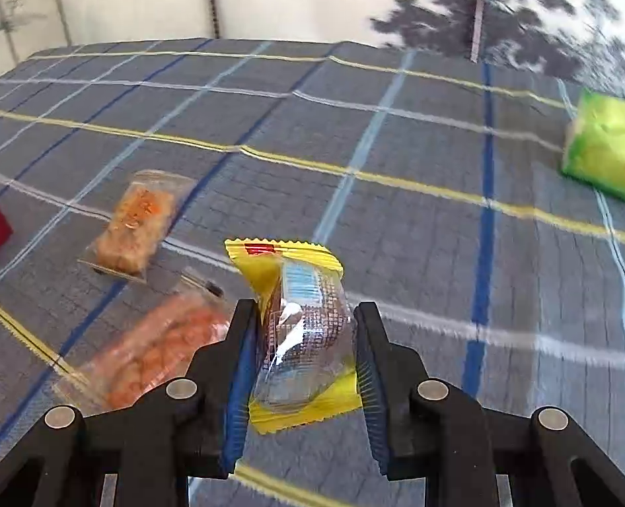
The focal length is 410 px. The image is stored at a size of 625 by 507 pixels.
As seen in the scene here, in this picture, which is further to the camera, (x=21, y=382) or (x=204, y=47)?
(x=204, y=47)

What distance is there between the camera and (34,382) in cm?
18.5

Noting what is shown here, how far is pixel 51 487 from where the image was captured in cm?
4.8

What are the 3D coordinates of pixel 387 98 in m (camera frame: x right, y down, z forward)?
(0.078, -0.157, 0.388)

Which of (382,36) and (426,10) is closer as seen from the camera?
(426,10)

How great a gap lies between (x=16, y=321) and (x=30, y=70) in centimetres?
63.4

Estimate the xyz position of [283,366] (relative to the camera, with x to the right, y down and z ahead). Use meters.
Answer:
(-0.008, 0.030, 0.104)

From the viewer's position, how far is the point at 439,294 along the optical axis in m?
0.223

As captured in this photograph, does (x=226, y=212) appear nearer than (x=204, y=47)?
Yes

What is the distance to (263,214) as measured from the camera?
274 millimetres

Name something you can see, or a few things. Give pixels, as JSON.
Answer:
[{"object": "yellow-edged clear wrapped snack", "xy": [302, 327]}]

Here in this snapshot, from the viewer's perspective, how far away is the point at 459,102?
0.381m

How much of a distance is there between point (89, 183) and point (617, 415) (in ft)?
1.346

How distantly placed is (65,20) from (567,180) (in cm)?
113.6

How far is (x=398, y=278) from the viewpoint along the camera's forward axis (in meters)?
0.233

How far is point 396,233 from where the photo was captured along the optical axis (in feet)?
0.844

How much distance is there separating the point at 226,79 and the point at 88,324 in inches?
13.36

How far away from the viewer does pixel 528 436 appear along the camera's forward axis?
68mm
